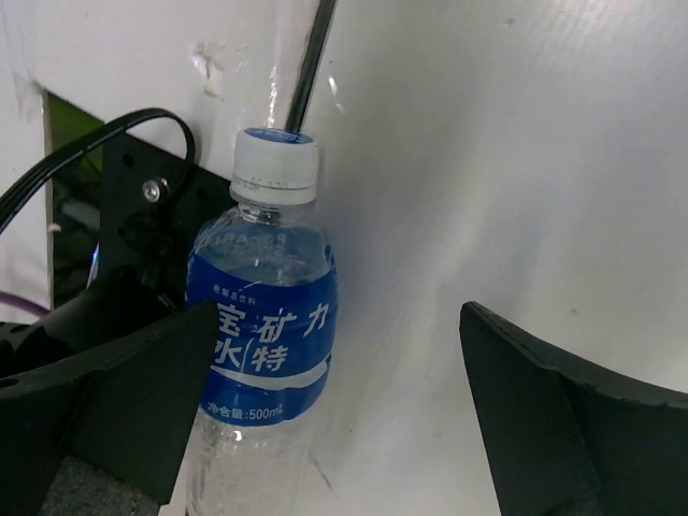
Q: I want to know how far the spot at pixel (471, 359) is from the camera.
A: About 13.4cm
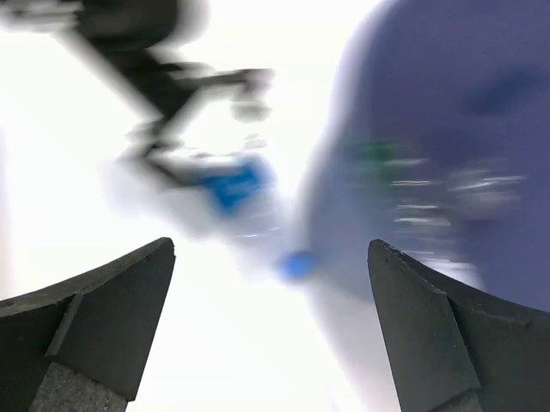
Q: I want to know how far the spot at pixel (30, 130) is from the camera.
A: About 42.4cm
